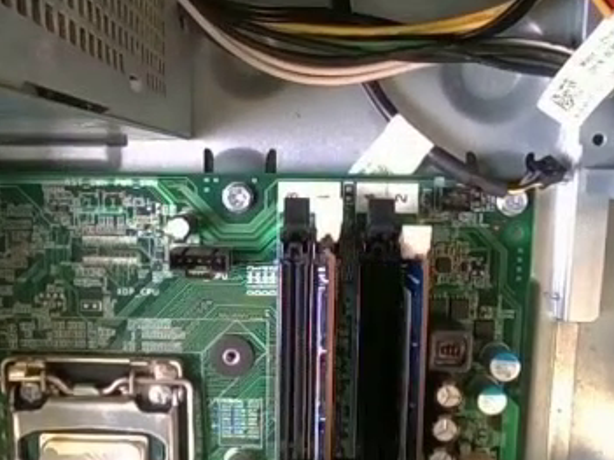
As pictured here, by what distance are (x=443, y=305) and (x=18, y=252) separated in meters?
0.115

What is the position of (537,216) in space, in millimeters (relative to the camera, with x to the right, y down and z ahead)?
(63, -4, 192)

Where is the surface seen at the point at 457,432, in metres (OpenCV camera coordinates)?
(0.039, 0.053, 0.180)

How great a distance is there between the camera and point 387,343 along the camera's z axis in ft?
0.535

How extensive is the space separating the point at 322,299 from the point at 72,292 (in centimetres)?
7.3

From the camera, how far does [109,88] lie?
10.2 centimetres

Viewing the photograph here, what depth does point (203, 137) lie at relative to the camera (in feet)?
0.624

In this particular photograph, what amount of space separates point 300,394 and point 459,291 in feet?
0.190

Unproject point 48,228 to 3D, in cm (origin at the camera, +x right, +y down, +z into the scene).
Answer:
(-7.0, 0.0, 18.2)

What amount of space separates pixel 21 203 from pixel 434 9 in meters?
0.121

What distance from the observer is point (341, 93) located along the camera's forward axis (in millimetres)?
190

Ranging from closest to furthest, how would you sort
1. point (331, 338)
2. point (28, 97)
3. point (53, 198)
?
point (28, 97) → point (331, 338) → point (53, 198)

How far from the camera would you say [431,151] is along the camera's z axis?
0.601ft

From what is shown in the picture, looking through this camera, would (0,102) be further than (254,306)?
No

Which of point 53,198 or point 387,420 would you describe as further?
point 53,198

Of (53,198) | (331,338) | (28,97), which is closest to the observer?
(28,97)

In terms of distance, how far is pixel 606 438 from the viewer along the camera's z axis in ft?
0.691

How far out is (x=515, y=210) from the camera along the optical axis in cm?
18.5

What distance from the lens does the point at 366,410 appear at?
160 mm

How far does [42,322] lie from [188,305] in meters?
0.040

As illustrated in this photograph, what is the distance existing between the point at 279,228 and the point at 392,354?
4.4cm

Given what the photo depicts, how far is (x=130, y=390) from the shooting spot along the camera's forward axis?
184 mm
